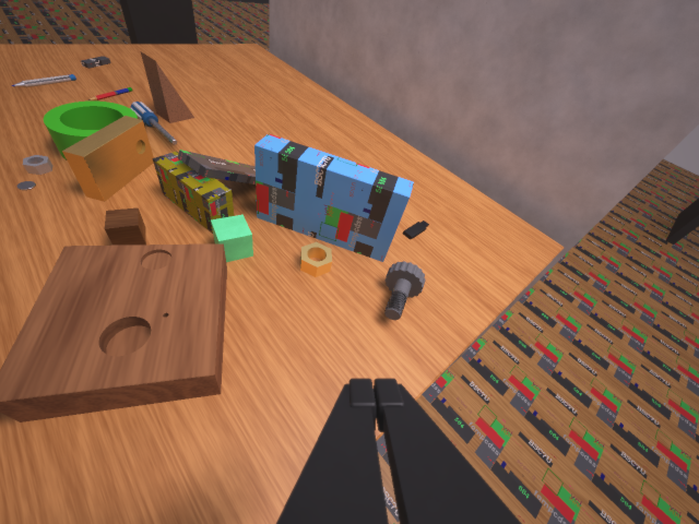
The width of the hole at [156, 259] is 1 in.
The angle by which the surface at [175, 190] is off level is 90°.
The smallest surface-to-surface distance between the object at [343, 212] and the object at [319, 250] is 1 in.
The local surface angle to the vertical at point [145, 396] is 0°.
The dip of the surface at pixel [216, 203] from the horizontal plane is 89°.
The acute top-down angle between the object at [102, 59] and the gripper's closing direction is 68°.
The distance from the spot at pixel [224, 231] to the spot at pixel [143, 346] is 6 in.
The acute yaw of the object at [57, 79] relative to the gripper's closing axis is 55°.
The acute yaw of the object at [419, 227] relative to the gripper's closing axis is 44°.
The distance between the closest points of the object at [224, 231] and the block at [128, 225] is 3 in.
